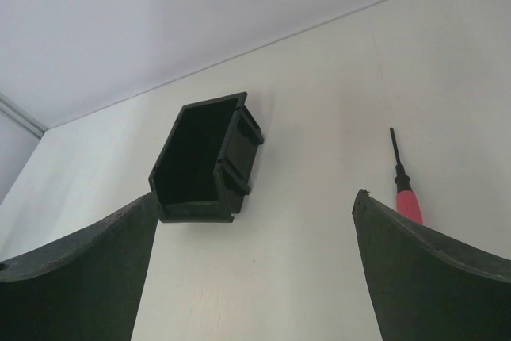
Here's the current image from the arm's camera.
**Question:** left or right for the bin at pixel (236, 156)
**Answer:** left

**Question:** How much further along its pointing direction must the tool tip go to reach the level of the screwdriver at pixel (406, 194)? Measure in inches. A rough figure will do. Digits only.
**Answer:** 4

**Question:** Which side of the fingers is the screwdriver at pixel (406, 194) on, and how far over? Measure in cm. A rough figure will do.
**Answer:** right 15

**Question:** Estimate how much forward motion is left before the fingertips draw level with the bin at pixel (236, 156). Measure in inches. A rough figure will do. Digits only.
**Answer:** 8

